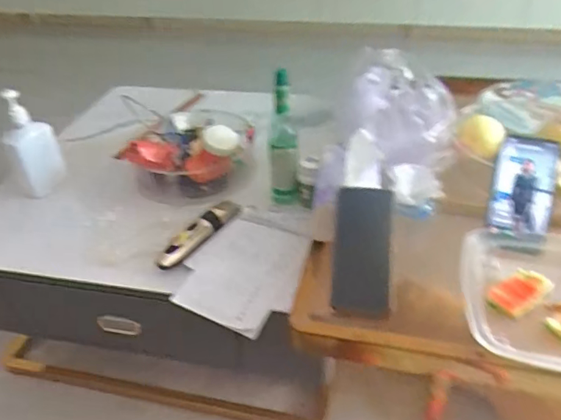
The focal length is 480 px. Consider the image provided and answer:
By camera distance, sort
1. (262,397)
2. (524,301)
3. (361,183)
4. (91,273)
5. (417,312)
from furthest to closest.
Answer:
(262,397)
(417,312)
(91,273)
(361,183)
(524,301)

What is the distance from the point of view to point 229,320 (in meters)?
0.672

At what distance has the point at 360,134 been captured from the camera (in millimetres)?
682

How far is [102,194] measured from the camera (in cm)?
92.6

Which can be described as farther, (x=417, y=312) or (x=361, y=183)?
(x=417, y=312)

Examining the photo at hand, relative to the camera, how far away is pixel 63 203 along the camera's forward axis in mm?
924

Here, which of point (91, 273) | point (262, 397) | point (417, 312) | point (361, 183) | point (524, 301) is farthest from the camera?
point (262, 397)

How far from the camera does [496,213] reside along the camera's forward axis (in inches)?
26.10

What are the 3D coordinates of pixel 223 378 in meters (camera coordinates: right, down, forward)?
(-0.120, 0.354, 1.007)

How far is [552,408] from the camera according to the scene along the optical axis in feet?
2.494

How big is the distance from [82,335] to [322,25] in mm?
2197

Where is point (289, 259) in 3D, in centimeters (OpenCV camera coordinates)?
(1.4, 7.5, 73.4)

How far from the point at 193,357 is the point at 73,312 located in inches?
8.53

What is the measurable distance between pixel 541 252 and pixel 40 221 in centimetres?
80.4

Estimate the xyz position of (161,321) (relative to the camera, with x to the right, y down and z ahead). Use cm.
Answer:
(-19.0, 17.8, 76.4)

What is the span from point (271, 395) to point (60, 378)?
0.448 meters

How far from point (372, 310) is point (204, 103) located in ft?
2.628

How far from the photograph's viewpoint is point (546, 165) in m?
0.665

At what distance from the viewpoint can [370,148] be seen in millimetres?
647

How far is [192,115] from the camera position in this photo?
1025 millimetres

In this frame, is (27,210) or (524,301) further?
(27,210)

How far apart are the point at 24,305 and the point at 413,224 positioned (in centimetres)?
72.6

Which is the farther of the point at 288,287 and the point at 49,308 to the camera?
the point at 49,308
